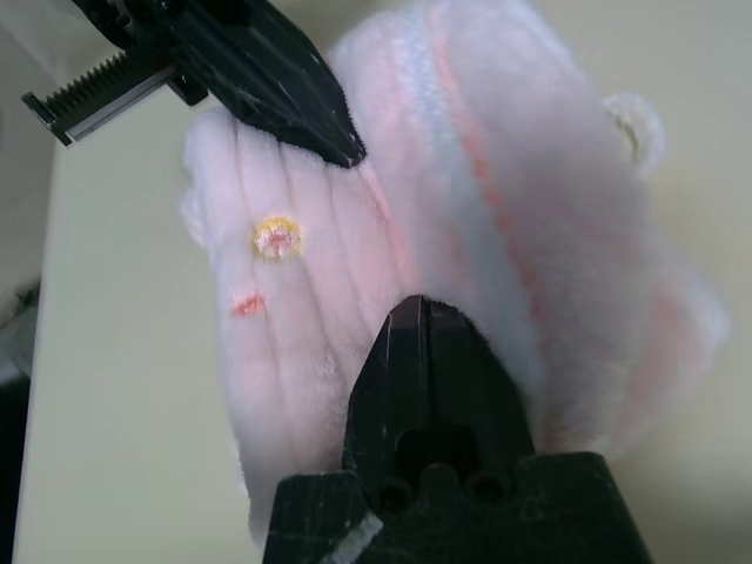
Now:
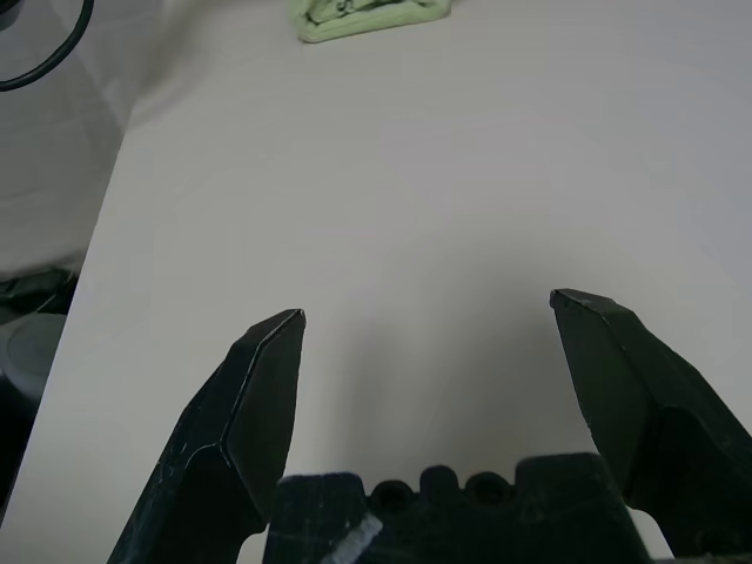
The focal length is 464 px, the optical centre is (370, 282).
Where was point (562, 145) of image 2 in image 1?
out of view
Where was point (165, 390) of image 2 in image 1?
[185, 334]
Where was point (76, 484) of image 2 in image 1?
[112, 451]
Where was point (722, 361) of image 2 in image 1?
out of view
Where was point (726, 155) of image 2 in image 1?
out of view
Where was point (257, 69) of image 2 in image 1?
out of view
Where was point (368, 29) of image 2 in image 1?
out of view
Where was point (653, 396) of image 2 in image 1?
on the gripper
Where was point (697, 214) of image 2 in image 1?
out of view
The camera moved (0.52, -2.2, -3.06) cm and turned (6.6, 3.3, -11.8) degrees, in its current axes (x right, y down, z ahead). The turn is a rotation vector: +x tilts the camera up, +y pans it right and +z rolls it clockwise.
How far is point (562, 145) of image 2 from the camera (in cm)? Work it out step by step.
Same point in image 1: out of view, so can't triangulate
Depth ≈ 27.5 cm
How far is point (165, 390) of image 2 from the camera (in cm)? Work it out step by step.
Same point in image 1: (185, 334)
Lens distortion: small
Without the rotation = (185, 334) rotated by (-6.6, -3.3, 11.8) degrees = (138, 347)
Disparity in y = 347 - 390 = -43 px
Pixels from centre = 347 - 282 = 65 px
Depth = (focal length · move down - pixels from centre · move ahead) / disparity = (464 · (-2.2) - 65 · (-3.06)) / (-43) = (-1020.8 - (-198.9)) / (-43) = -821.9 / (-43) = 19.1 cm
